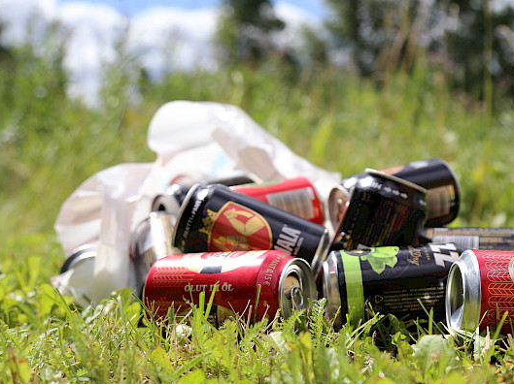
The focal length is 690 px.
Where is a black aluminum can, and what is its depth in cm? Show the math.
Position in the image: (244, 226)
Endpoints: (180, 212), (329, 243)
Span in the image = sqrt((329 - 180)^2 + (243 - 212)^2) = 152 px
Physical span ≈ 14.3 cm
Depth = focal length * physical span / span in the image = 690 * 14.3 / 152 = 64.9 cm
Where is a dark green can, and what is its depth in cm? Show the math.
Position in the image: (389, 281)
Endpoints: (323, 290), (448, 273)
Span in the image = sqrt((448 - 323)^2 + (290 - 273)^2) = 126 px
Physical span ≈ 10.7 cm
Depth = focal length * physical span / span in the image = 690 * 10.7 / 126 = 58.6 cm
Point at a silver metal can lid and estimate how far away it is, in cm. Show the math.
Position in the image: (463, 294)
Endpoints: (462, 331), (465, 251)
Span in the image = sqrt((465 - 462)^2 + (331 - 251)^2) = 80 px
Physical span ≈ 6.3 cm
Depth = focal length * physical span / span in the image = 690 * 6.3 / 80 = 54.3 cm
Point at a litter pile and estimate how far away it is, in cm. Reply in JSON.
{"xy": [321, 241], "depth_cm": 64.6}
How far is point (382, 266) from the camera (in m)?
0.578
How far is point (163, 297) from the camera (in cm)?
58.8
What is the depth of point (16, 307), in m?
0.650
